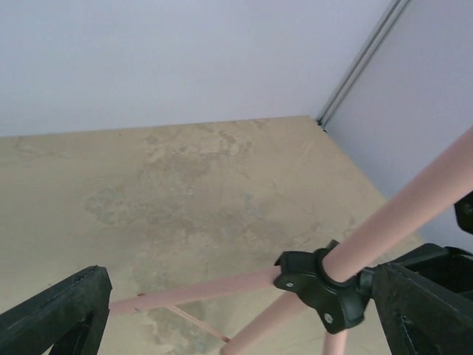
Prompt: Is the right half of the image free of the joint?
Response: No.

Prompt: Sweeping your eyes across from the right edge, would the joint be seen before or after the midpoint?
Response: Before.

